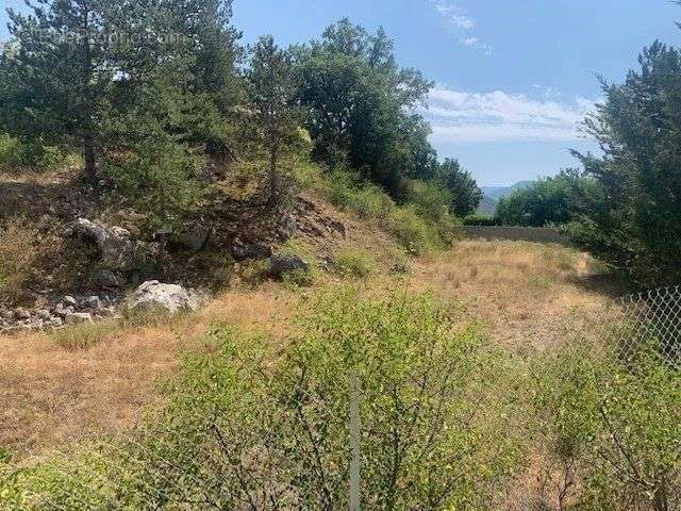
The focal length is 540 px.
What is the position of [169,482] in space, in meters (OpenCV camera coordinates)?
(-0.80, 1.06, 2.51)

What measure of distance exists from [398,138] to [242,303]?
13154mm

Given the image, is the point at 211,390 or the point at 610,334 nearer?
the point at 211,390

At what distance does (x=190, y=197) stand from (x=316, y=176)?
248 inches

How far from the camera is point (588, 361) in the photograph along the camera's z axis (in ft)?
11.1

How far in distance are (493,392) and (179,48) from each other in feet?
36.8

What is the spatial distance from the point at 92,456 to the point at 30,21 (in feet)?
35.3

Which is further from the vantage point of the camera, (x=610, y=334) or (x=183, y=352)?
(x=610, y=334)

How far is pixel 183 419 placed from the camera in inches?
103

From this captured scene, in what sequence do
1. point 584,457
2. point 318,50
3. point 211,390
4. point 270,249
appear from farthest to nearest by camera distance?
point 318,50 → point 270,249 → point 584,457 → point 211,390

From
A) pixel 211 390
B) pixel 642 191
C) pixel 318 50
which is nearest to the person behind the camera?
pixel 211 390

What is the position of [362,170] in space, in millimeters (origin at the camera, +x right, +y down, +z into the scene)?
(760, -2947, 18719)

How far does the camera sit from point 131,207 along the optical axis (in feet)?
36.8

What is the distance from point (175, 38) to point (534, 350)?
1014 centimetres

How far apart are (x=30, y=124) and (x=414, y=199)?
1303 cm

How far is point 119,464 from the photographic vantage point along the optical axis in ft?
8.42

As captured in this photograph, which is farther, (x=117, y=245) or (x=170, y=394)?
(x=117, y=245)

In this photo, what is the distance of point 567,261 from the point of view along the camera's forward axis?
15805 mm

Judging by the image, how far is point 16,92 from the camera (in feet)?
34.1

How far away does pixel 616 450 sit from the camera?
3.00 metres

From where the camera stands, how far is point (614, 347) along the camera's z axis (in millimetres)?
4867

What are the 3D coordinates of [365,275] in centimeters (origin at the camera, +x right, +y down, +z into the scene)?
(53, 41, 1130)

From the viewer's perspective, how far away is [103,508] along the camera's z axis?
236 cm
